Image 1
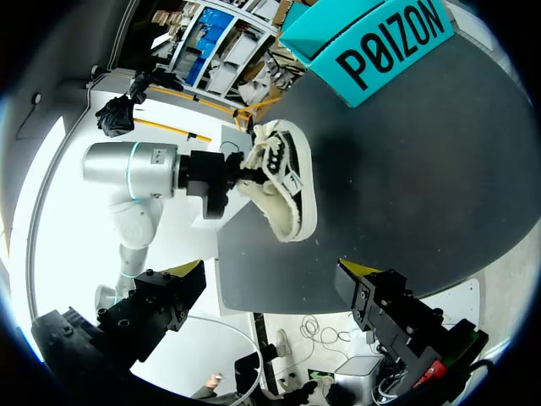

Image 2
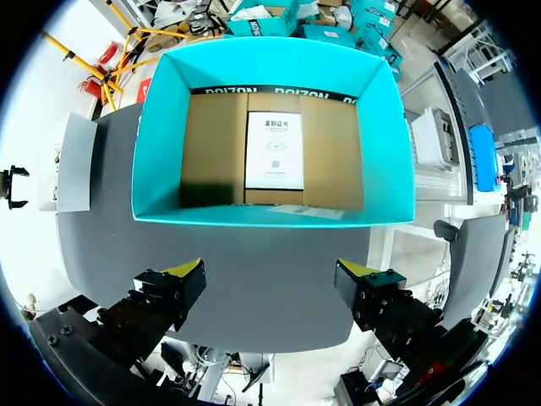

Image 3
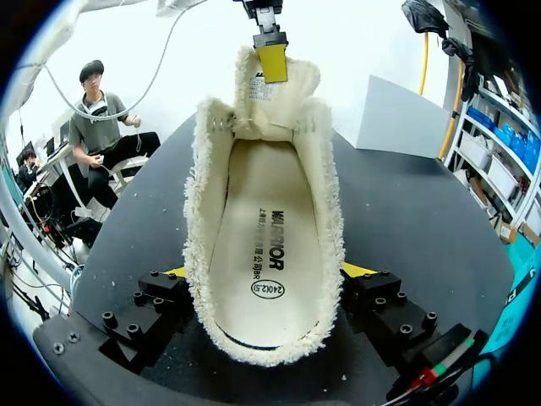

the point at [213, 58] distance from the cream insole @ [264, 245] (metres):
1.5
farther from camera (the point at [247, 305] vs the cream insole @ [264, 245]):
cream insole @ [264, 245]
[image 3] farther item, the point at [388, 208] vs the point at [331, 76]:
point at [331, 76]
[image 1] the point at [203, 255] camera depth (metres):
1.6
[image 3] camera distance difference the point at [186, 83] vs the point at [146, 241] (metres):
1.0
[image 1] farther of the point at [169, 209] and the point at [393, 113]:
point at [169, 209]
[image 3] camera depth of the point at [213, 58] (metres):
1.0
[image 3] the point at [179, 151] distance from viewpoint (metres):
0.3
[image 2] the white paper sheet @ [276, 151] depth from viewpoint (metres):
0.3
